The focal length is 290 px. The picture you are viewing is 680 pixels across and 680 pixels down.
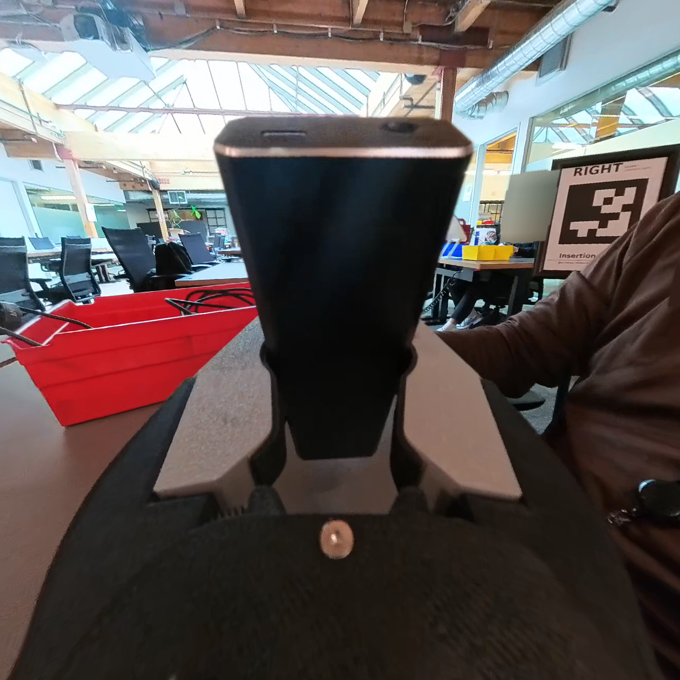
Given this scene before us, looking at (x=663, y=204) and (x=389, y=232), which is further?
(x=663, y=204)

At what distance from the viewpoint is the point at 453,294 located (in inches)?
105.30

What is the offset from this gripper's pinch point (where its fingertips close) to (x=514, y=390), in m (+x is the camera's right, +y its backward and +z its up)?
(0.245, -0.247, -0.086)

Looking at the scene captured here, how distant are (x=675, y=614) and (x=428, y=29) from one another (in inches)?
203.73

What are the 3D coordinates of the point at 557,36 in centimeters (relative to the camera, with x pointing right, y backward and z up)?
(213.9, -280.4, 298.1)

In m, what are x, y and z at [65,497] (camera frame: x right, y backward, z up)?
(-0.211, -0.219, -0.121)

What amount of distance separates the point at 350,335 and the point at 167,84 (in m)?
6.870

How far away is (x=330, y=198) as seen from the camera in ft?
0.204

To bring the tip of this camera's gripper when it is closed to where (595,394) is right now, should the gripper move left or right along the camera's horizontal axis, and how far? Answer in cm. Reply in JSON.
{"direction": "right", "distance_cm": 27.2}

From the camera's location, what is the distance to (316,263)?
7.3cm

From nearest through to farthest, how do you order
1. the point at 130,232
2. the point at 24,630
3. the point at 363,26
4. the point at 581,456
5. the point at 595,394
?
1. the point at 24,630
2. the point at 581,456
3. the point at 595,394
4. the point at 130,232
5. the point at 363,26

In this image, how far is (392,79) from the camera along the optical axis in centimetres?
451.9

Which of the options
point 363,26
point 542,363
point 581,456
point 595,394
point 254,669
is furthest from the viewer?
point 363,26

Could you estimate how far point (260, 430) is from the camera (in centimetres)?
7.4

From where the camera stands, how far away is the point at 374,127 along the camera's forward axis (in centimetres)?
6.1

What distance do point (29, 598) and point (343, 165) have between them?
0.266 metres

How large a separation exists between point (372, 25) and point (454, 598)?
495.5 centimetres

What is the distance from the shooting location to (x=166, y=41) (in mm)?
3103

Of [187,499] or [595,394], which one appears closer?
[187,499]

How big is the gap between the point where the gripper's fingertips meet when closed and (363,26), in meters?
4.789

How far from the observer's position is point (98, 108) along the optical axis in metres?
4.997

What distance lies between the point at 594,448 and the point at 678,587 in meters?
0.105

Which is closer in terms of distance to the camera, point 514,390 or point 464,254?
point 514,390

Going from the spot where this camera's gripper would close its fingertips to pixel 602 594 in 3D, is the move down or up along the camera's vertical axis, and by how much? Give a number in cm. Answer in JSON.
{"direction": "down", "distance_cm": 5.7}

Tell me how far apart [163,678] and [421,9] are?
517.5 centimetres

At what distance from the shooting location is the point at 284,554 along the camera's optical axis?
4.8 centimetres

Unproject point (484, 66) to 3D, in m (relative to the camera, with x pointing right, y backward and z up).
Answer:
(1.868, -3.694, 3.547)
